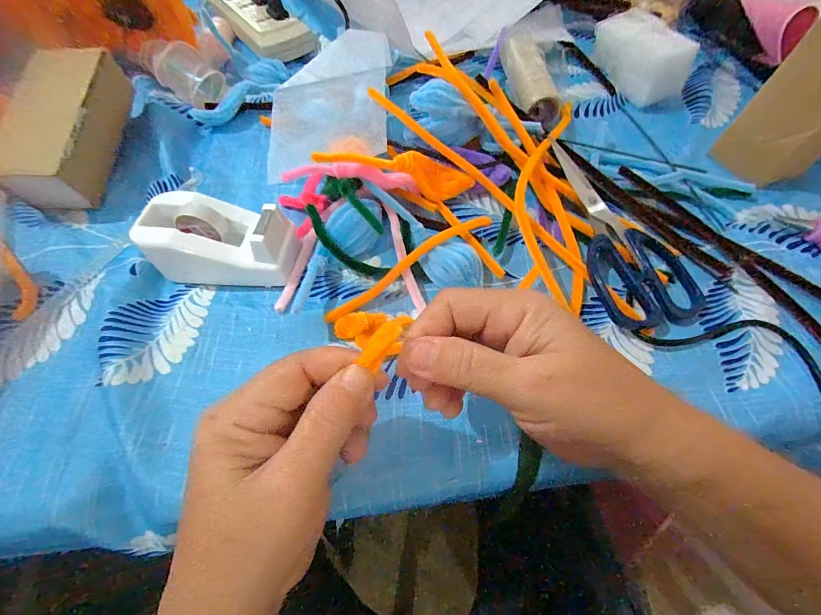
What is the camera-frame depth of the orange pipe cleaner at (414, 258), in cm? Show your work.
Edges: (325, 318), (482, 216)
Physical size across the view ≈ 13.8 cm
Apparent size = √((482 − 325)² + (318 − 216)²) = 187 px
Focal length ≈ 370 px
Depth = focal length × physical size ÷ apparent size = 370 × 13.8 ÷ 187 = 27.3 cm
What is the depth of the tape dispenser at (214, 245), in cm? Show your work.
Edges: (131, 227), (297, 255)
Physical size across the view ≈ 12.1 cm
Apparent size = √((297 − 131)² + (255 − 227)²) = 168 px
Depth = focal length × physical size ÷ apparent size = 370 × 12.1 ÷ 168 = 26.6 cm
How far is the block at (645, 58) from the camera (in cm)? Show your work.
Edges: (594, 28), (684, 86)
Physical size across the view ≈ 10.9 cm
Apparent size = √((684 − 594)² + (86 − 28)²) = 107 px
Depth = focal length × physical size ÷ apparent size = 370 × 10.9 ÷ 107 = 37.7 cm
